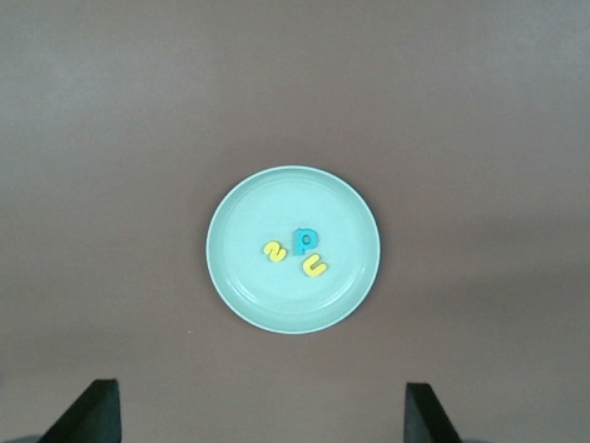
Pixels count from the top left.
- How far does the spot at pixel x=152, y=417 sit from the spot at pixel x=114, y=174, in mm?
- Best guess: 315 mm.
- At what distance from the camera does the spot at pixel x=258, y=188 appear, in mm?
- 556 mm or so.
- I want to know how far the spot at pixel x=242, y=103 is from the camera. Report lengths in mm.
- It's 547 mm away.
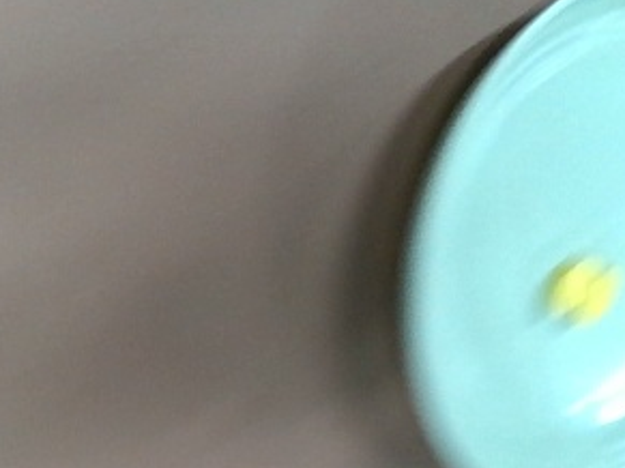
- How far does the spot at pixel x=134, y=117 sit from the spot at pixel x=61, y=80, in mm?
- Best guess: 21 mm.
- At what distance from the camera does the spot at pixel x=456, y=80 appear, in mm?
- 273 mm or so.
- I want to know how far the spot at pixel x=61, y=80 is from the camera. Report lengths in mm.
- It's 222 mm away.
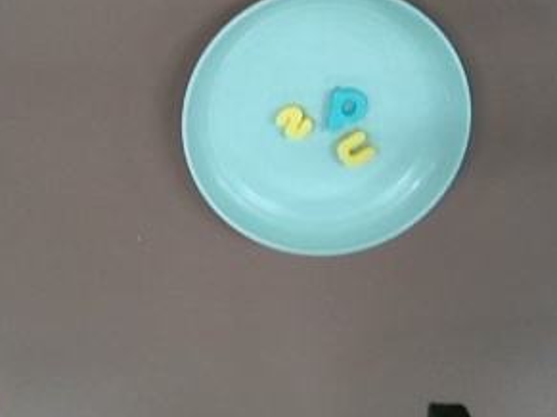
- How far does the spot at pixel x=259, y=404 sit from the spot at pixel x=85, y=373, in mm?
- Best guess: 149 mm.
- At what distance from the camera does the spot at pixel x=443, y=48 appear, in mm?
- 490 mm or so.
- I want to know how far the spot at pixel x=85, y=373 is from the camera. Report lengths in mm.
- It's 623 mm away.
